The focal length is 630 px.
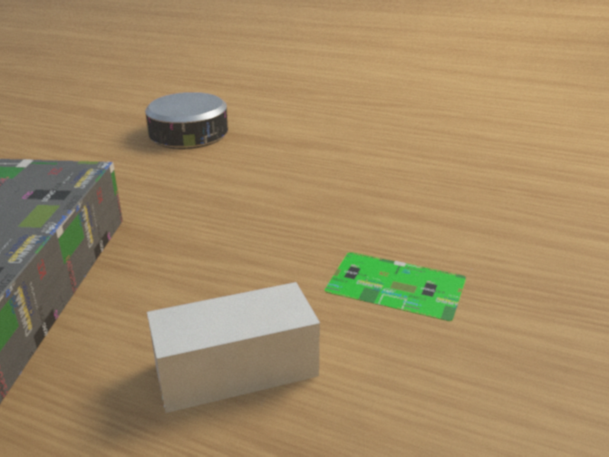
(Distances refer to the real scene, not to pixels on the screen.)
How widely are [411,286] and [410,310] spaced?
2.7 centimetres

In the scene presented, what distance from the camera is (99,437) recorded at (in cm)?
31.6

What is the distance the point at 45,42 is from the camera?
1.035 m

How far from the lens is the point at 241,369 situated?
0.333m

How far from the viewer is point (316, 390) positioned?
0.346 m

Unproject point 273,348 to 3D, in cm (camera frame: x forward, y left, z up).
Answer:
(33.4, 1.7, -6.4)

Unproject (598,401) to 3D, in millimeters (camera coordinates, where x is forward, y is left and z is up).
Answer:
(340, -156, -92)

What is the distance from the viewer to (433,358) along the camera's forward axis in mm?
368

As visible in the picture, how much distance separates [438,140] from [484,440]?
1.291ft

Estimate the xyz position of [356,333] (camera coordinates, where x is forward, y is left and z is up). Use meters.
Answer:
(0.388, -0.032, -0.064)

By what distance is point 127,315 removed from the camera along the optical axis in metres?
0.402

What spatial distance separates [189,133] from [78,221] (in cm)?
22.5

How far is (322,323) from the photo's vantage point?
396 mm

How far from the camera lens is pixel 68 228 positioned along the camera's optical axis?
408mm

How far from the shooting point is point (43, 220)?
0.401 m
